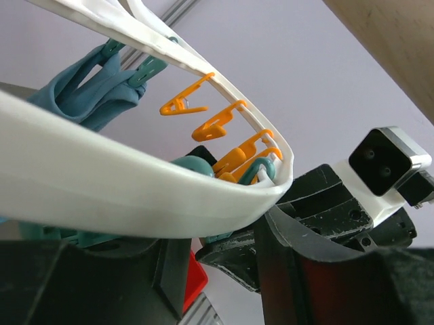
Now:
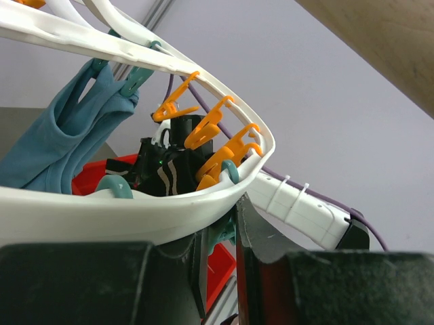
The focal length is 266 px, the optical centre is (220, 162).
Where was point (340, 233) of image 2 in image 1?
hidden
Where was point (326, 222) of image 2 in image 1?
hidden
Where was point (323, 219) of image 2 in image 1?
hidden
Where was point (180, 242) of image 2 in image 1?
on the gripper
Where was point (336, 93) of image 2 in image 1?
[332, 128]
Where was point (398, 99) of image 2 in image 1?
hidden
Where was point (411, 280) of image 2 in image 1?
on the gripper
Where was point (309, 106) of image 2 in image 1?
[305, 136]
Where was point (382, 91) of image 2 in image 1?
hidden
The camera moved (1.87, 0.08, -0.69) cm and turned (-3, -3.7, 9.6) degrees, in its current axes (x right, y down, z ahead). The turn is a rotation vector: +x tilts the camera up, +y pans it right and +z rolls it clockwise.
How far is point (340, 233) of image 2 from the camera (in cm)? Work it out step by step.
In image 1: hidden, so can't triangulate
Depth ≈ 37.1 cm
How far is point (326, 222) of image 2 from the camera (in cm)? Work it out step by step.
In image 1: hidden, so can't triangulate
Depth ≈ 38.0 cm
